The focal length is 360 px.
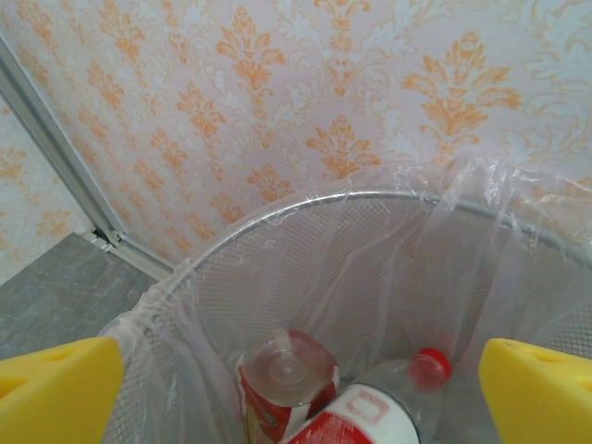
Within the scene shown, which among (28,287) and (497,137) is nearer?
(497,137)

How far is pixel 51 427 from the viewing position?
6.9 centimetres

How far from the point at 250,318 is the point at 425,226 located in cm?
13.7

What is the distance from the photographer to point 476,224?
216mm

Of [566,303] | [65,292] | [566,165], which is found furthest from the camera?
[65,292]

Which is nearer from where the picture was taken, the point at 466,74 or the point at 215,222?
the point at 466,74

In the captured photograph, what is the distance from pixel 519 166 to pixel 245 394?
226 mm

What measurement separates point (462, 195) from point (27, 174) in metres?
0.608

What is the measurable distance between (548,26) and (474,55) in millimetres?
30

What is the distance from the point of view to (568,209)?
19.0cm

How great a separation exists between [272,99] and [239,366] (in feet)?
0.645

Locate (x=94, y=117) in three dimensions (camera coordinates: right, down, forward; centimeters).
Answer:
(-25.4, -12.5, 44.5)

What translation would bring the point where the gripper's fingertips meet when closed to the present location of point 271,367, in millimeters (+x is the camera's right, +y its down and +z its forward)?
(-22, 76, 176)

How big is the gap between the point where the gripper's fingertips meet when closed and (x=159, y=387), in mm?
126

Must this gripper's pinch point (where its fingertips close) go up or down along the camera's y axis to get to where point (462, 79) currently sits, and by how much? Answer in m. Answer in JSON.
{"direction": "up", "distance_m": 0.107}

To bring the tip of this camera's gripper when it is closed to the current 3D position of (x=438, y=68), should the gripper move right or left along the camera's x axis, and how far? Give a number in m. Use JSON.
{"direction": "right", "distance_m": 0.072}

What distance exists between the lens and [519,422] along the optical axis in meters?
0.078

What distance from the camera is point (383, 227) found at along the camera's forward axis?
0.246 m

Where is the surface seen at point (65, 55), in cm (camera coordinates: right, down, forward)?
(-25.4, -17.6, 38.7)

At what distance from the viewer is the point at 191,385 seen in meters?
0.210

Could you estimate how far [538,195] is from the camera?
0.639 feet

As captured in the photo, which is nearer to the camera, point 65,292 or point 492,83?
point 492,83

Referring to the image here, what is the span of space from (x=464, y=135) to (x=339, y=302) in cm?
16.3

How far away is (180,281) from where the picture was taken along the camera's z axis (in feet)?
0.643

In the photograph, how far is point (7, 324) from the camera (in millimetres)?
511

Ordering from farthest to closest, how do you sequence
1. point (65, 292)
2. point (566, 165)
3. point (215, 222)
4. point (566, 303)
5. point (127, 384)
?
point (65, 292) → point (215, 222) → point (566, 303) → point (566, 165) → point (127, 384)

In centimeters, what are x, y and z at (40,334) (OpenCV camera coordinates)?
(-35.9, 16.0, 49.6)
